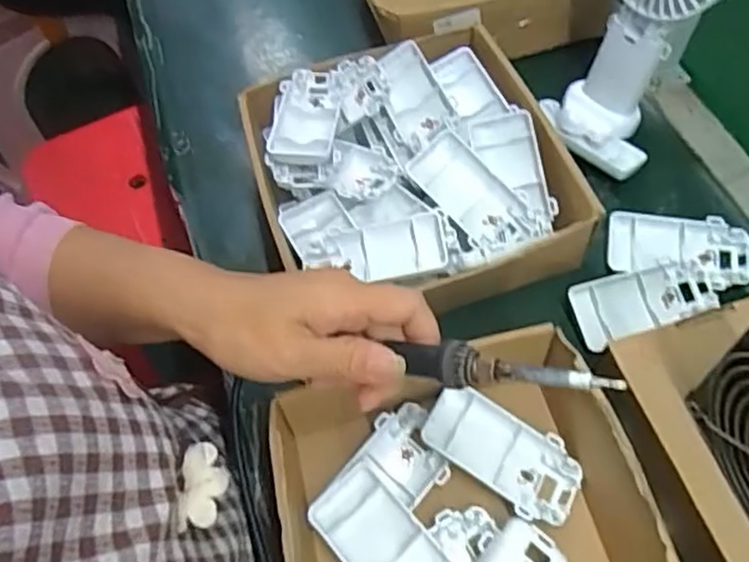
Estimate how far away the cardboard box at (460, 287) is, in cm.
50.6
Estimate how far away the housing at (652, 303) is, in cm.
46.9
